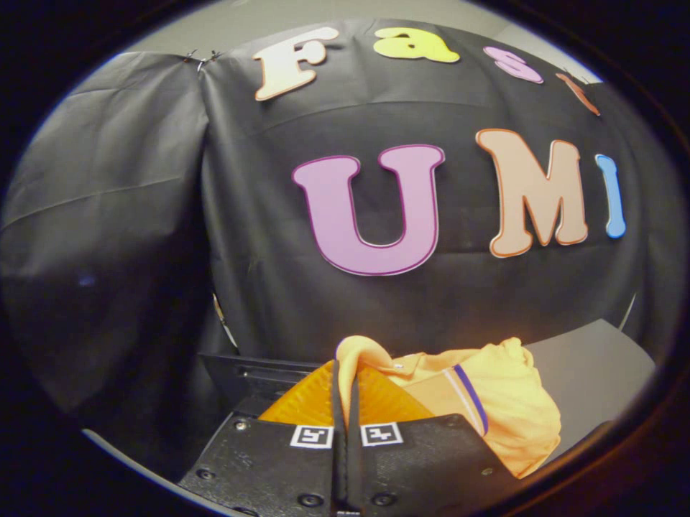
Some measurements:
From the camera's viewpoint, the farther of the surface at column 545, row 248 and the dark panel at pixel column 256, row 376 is the surface at column 545, row 248.
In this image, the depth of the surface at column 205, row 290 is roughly 498 millimetres.
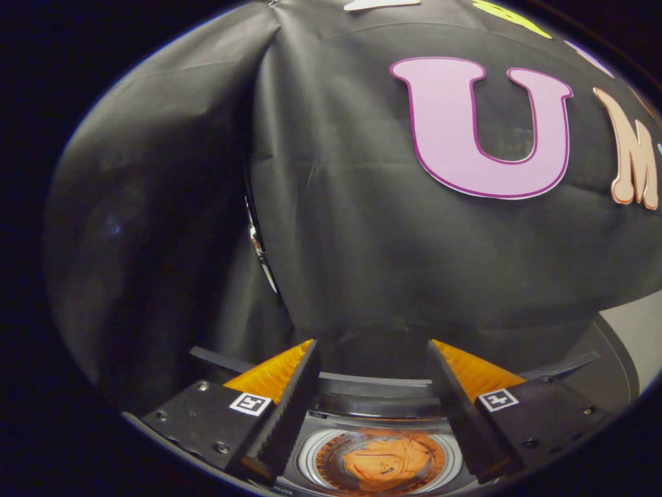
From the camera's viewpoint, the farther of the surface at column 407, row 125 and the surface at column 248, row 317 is the surface at column 248, row 317.
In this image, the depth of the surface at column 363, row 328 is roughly 380 millimetres.
